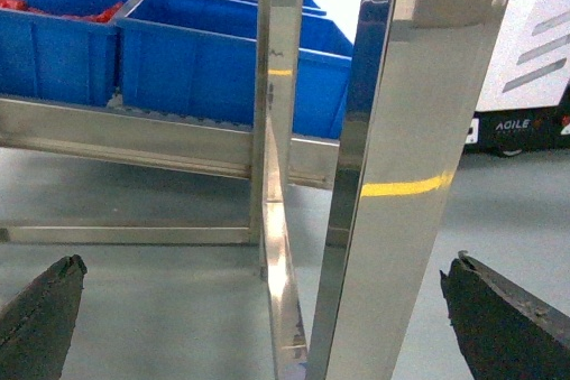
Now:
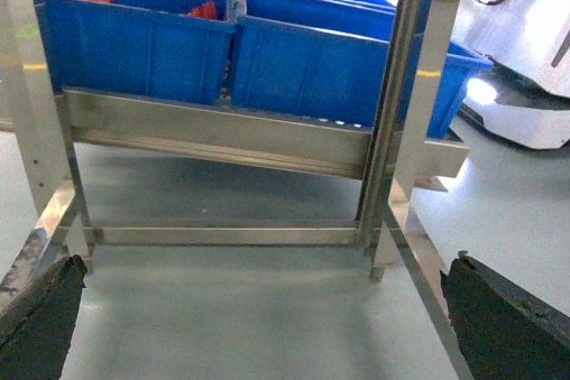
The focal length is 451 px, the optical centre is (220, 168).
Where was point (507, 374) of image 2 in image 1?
on the gripper
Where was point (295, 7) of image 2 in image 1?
[207, 8]
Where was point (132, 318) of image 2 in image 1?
hidden
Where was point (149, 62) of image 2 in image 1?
[36, 64]
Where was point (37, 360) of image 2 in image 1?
on the gripper
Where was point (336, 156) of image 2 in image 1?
[223, 156]
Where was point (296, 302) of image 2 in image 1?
[184, 300]
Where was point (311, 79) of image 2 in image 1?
[198, 79]
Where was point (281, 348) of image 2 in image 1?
[155, 345]
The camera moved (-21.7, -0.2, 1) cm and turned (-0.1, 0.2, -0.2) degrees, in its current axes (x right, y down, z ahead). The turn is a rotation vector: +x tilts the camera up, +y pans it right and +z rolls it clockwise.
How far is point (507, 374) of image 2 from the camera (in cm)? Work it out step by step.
Same point in image 1: it moves with the camera, so can't triangulate
Depth by eye: about 8.1 cm
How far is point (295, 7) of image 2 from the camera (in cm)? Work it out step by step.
Same point in image 1: (207, 8)
Lens distortion: small
Without the rotation = (207, 8) rotated by (0.1, -0.2, 0.2) degrees = (206, 7)
Disparity in x = 206 - 295 = -89 px
Pixels from centre = 206 - 220 = -14 px
Depth = (focal length * move right - pixels from centre * move ahead) / disparity = (451 * (-21.7) - (-14) * 1) / (-89) = (-9786.7 - (-14)) / (-89) = -9772.7 / (-89) = 109.8 cm
